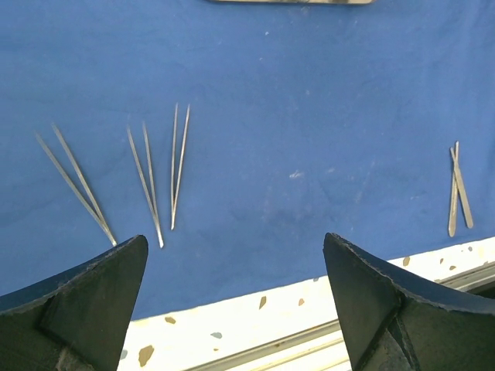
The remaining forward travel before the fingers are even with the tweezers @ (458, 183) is 20.5 cm.
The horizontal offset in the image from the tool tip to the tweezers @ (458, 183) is 30.3 cm right.
